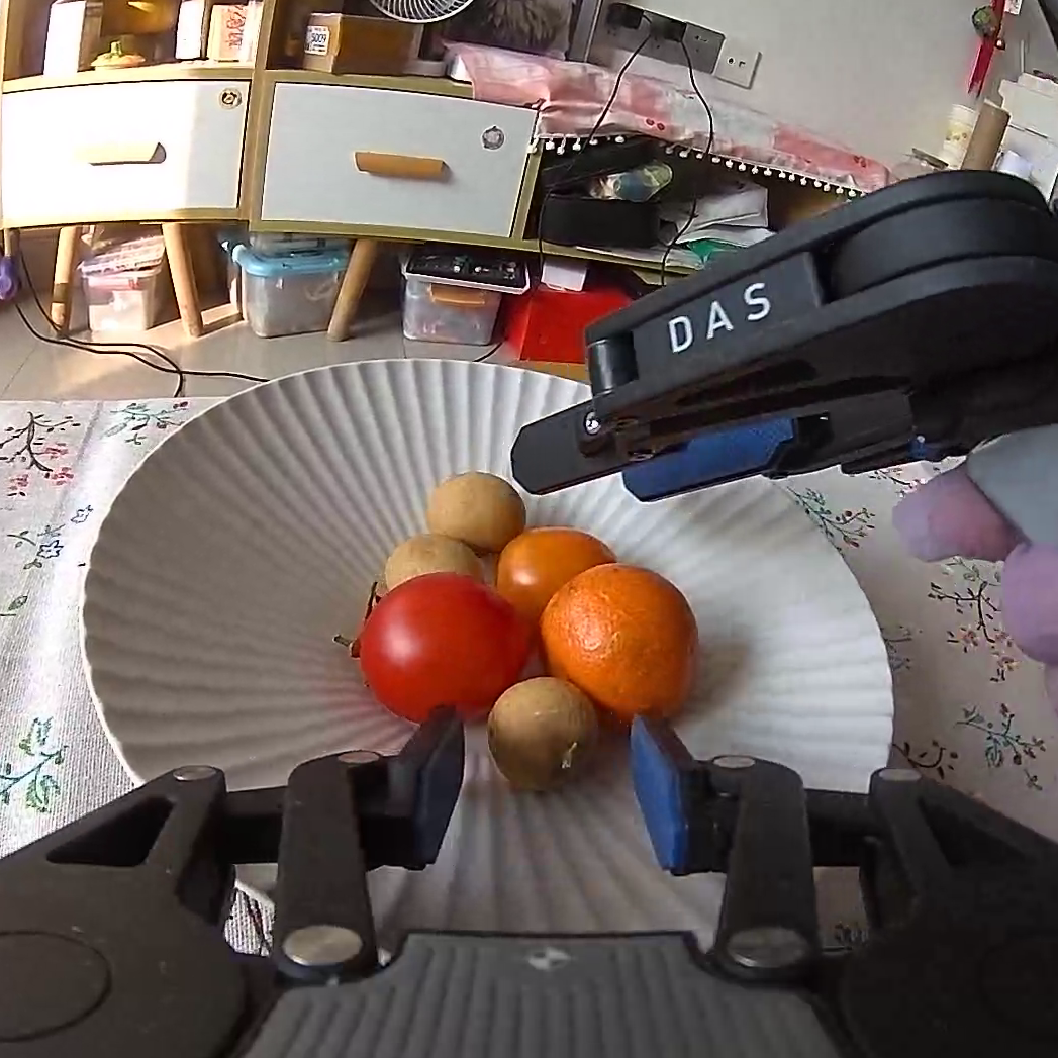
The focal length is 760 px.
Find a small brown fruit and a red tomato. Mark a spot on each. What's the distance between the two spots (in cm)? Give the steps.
Small brown fruit: pixel (542, 733), depth ≈ 16.2 cm
Red tomato: pixel (444, 644), depth ≈ 17.0 cm
Offset in the image plane ≈ 2.9 cm
Depth offset = 17.0 − 16.2 = 0.8 cm
Total distance = √(offset in the image plane² + depth offset²) = √(2.9² + 0.8²) = 3.0 cm
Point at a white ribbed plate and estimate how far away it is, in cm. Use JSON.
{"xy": [216, 551], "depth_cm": 18.7}
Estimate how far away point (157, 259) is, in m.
0.926
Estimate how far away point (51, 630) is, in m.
0.181
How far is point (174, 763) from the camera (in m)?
0.127
